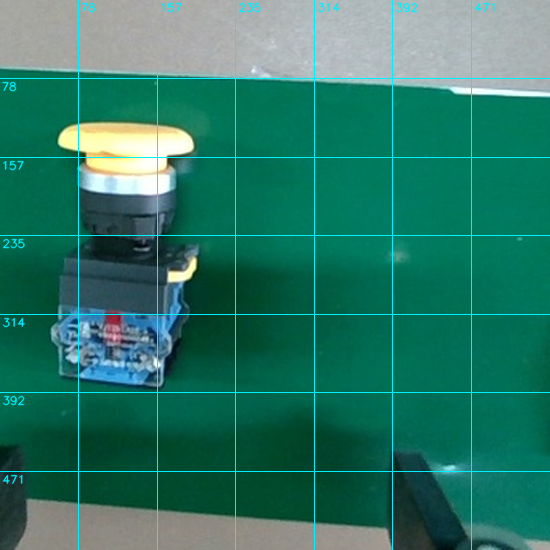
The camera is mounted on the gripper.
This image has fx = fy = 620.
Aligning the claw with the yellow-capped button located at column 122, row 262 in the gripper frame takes 2.7 cm to the left and 5.1 cm up.
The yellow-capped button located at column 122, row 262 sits 18.1 cm from the camera.
